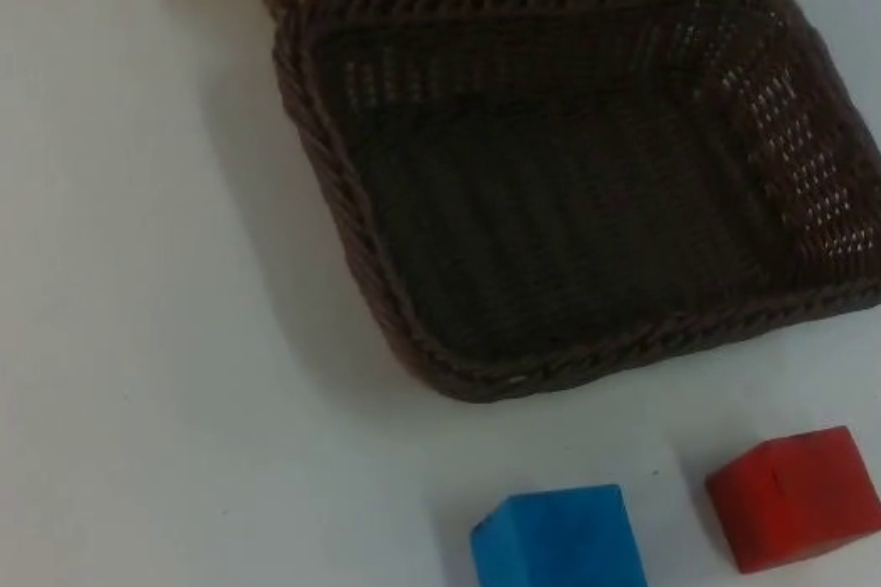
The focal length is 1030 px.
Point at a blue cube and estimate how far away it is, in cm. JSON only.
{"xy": [559, 564], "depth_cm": 38.8}
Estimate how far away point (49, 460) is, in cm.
39.0
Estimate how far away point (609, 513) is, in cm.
40.4
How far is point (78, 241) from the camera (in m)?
0.429
